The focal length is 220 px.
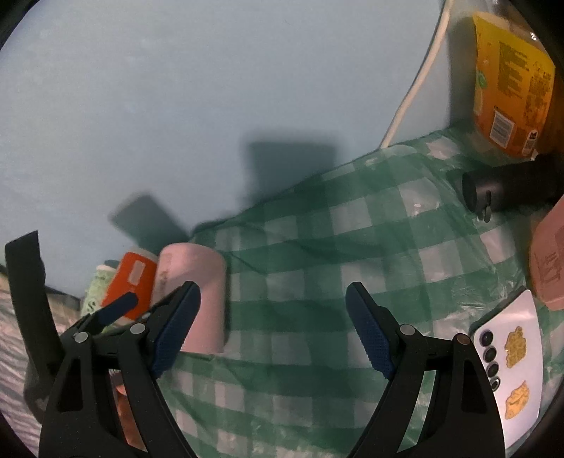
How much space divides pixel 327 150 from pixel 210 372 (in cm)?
25.1

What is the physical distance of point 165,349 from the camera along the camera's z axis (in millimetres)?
67

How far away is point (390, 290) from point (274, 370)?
0.116 metres

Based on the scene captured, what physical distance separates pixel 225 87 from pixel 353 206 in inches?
5.73

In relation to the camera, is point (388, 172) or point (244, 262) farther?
point (244, 262)

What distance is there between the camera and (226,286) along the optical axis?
217mm

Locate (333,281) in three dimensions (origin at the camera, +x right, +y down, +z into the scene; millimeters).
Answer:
(48, 42, 169)

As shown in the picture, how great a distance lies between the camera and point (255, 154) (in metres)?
0.189

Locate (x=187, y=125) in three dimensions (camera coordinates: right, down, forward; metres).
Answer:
(-0.069, -0.083, 0.149)

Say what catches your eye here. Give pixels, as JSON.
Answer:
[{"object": "white cable", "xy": [414, 88]}, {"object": "pink mug", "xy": [204, 296]}, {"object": "black cylinder", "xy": [508, 190]}, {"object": "white phone", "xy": [511, 359]}, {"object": "orange juice bottle", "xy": [511, 85]}, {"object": "pink bottle", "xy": [550, 254]}]

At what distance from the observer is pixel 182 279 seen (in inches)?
6.45

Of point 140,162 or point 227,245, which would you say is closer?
point 140,162

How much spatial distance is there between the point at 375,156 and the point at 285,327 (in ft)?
0.585

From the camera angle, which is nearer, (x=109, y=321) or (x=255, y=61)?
(x=255, y=61)

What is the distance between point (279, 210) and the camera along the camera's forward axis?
224 mm

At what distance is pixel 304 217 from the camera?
207 millimetres

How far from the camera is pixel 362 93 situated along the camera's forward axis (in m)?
0.141

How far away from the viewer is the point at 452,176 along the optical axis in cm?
14.3
